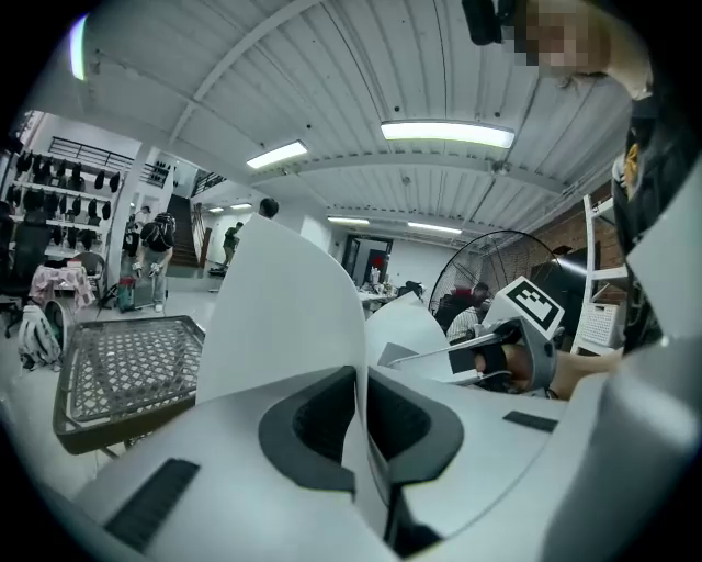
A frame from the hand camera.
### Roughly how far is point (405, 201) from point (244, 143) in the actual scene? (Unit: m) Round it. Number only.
3.37

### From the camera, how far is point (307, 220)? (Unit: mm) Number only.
4275

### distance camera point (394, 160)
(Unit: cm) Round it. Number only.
202

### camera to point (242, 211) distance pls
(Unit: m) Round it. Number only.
4.74

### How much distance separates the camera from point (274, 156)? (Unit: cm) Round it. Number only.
191

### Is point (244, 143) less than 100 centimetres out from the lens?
No

